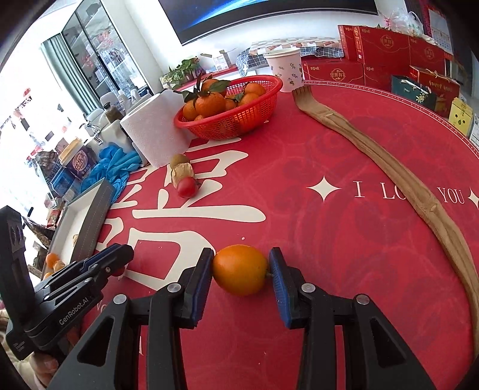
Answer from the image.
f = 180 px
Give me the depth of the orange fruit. 9.6cm from the camera.
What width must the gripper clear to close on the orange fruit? Maybe 3.2cm.
